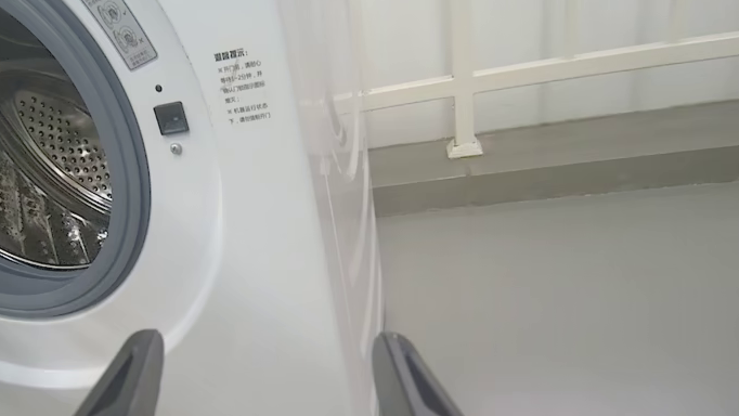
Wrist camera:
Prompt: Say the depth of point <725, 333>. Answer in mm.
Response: The z-distance from the camera to point <725, 333> is 808 mm.

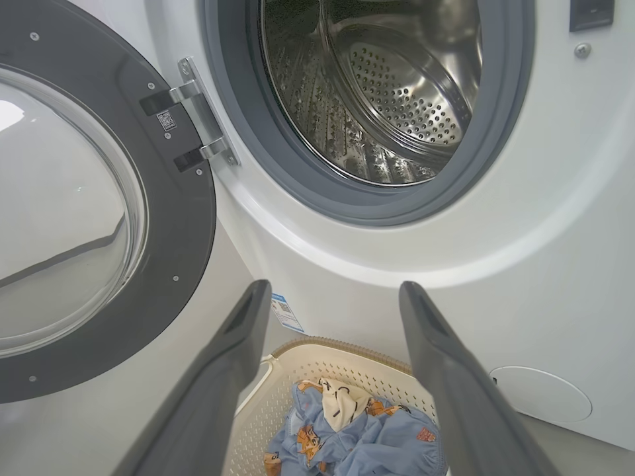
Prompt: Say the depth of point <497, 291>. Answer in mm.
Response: The z-distance from the camera to point <497, 291> is 317 mm.

